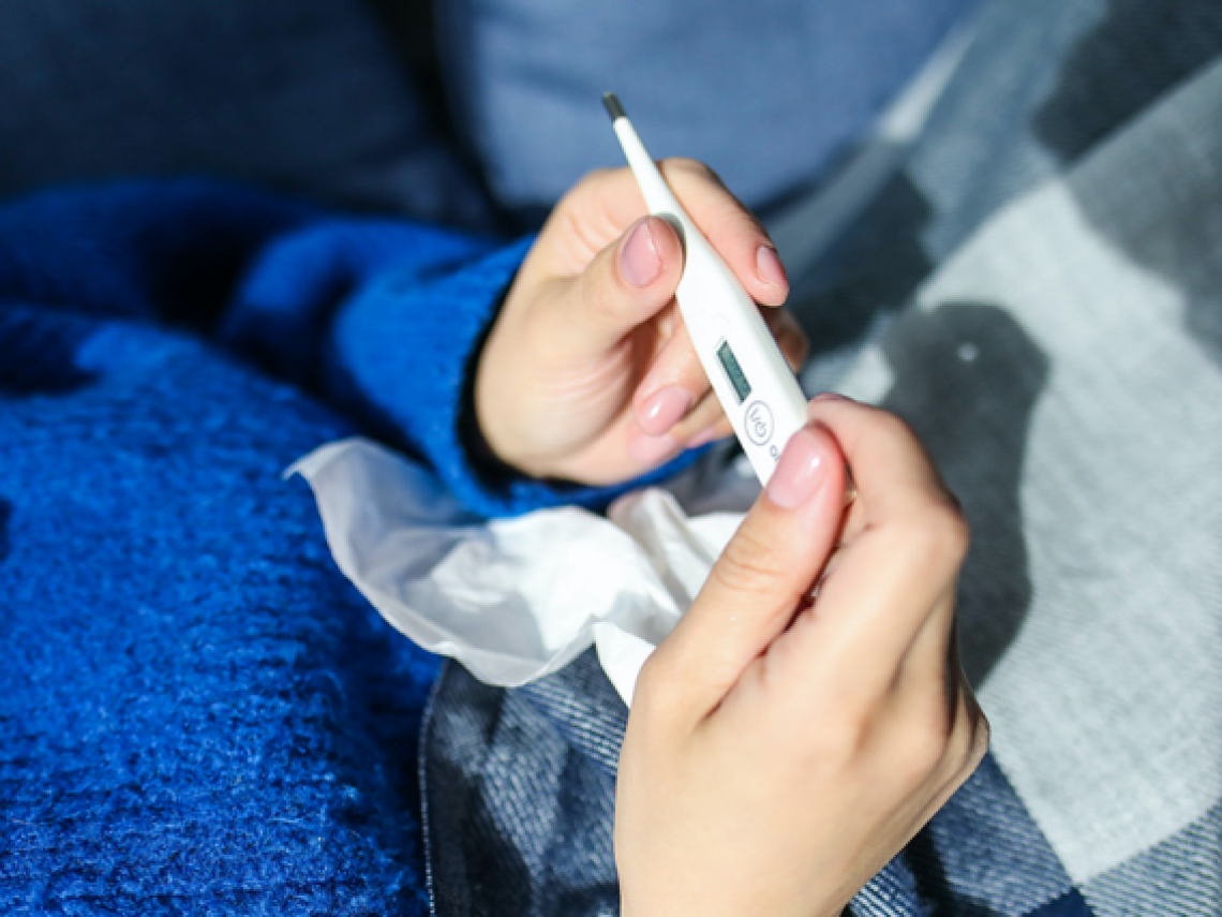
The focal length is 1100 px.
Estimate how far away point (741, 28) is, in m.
0.512
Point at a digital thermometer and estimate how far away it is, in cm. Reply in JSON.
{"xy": [724, 324], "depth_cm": 27.5}
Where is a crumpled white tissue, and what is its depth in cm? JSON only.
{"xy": [520, 562], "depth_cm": 35.4}
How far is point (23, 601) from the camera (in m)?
0.322
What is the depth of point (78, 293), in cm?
43.6
